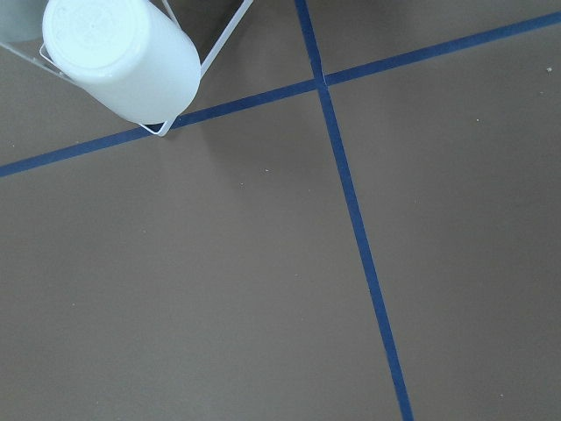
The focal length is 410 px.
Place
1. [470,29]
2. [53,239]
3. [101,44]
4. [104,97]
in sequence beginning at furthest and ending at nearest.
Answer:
[53,239], [470,29], [104,97], [101,44]

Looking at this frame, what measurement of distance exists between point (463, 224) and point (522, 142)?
0.295 feet

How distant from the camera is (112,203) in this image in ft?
1.25

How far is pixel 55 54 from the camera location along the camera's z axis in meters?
0.21

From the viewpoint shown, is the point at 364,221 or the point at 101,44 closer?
the point at 101,44

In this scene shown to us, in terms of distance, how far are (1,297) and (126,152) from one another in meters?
0.19

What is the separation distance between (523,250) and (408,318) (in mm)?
120

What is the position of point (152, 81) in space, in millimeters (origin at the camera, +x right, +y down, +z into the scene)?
(-74, -76, 236)

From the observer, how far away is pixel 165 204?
37.9 centimetres

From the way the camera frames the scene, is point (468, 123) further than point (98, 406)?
No

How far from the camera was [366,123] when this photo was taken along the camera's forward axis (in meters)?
0.37

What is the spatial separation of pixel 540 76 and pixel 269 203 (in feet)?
0.87

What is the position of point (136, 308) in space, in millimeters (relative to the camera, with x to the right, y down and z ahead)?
(-136, 90, 384)

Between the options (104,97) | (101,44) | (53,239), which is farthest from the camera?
(53,239)

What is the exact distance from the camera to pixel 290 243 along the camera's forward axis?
1.232ft

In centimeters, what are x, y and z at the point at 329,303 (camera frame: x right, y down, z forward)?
(4.5, 8.3, 37.7)

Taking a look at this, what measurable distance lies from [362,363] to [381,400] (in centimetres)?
3.9

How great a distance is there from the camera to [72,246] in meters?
0.38

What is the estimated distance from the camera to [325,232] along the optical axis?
374mm

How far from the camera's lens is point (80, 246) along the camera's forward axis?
15.11 inches

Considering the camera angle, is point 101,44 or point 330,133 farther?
point 330,133

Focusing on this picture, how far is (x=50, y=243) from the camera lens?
385mm

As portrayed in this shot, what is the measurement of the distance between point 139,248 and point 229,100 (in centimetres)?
16.1
